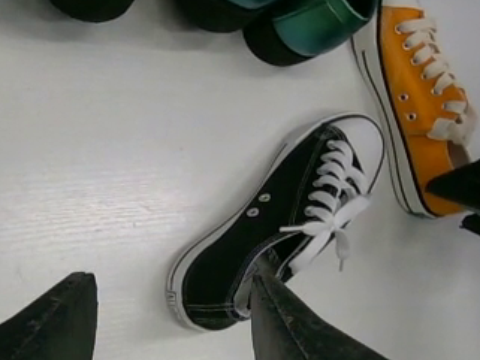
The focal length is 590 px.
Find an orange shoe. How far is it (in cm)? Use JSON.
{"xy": [428, 117], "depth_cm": 54.0}
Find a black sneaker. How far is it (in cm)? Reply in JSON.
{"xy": [319, 181], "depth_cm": 44.6}
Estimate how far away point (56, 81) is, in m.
0.41
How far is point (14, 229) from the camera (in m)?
0.38
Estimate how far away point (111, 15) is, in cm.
39.4
